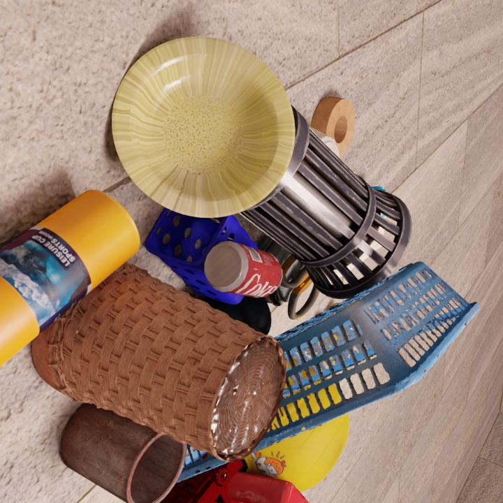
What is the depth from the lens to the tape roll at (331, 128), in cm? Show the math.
Edges: (341, 97), (341, 157)
True size parallel to the image plane ≈ 9.3 cm
Size in pixels = 157 - 97 = 60 px
Focal length ≈ 640 px
Distance = focal length × true size / size in pixels = 640 × 9.3 / 60 = 99.2 cm
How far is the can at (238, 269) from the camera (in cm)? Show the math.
Edges: (204, 262), (282, 277)
True size parallel to the image plane ≈ 8.7 cm
Size in pixels = √((282 - 204)² + (277 - 262)²) = 79 px
Distance = focal length × true size / size in pixels = 640 × 8.7 / 79 = 70.5 cm
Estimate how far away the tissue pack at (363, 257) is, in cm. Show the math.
Edges: (372, 186), (360, 278)
True size parallel to the image plane ≈ 15.8 cm
Size in pixels = √((372 - 360)² + (278 - 186)²) = 93 px
Distance = focal length × true size / size in pixels = 640 × 15.8 / 93 = 108.7 cm
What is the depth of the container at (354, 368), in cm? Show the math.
Edges: (273, 420), (478, 308)
True size parallel to the image plane ≈ 27.6 cm
Size in pixels = √((478 - 273)² + (420 - 308)²) = 234 px
Distance = focal length × true size / size in pixels = 640 × 27.6 / 234 = 75.5 cm
